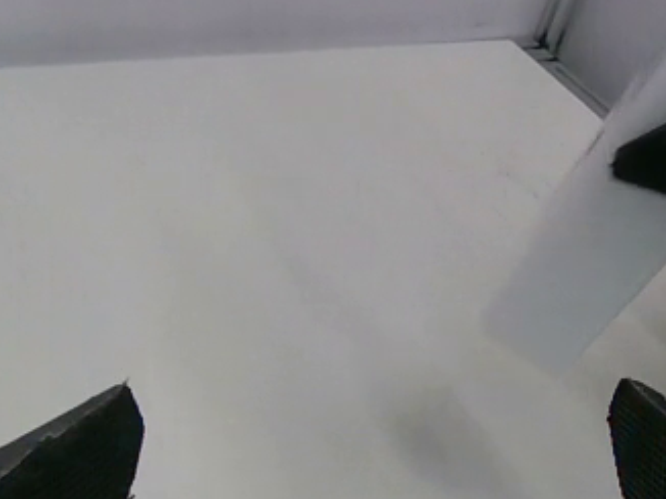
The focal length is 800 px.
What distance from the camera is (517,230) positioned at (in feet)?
2.153

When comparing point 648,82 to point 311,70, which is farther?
point 311,70

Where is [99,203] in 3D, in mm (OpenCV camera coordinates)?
(-166, -32, 585)

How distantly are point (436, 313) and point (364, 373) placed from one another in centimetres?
8.3

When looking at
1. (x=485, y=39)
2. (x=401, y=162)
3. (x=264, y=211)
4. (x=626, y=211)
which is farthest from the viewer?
(x=485, y=39)

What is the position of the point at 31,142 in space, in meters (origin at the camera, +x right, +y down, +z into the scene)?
(-0.227, -0.080, 0.624)

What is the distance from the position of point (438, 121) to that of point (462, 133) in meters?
0.027

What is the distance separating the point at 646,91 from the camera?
0.276 metres

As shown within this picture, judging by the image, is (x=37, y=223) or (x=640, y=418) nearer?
(x=640, y=418)

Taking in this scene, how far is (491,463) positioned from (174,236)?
0.269 metres

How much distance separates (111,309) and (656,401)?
0.431 m

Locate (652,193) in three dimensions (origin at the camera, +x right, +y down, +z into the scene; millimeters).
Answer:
(117, -20, 287)

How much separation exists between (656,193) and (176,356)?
0.310m

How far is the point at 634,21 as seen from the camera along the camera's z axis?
88.3 cm

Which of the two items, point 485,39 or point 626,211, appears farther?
point 485,39

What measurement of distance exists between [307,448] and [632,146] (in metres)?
0.264

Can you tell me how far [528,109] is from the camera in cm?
81.6

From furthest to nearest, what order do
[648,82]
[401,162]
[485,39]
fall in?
[485,39]
[401,162]
[648,82]

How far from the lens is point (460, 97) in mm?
809

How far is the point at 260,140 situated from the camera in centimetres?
68.4

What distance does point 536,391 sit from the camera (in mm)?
522

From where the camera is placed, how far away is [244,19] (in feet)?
2.587

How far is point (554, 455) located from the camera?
48.4 centimetres
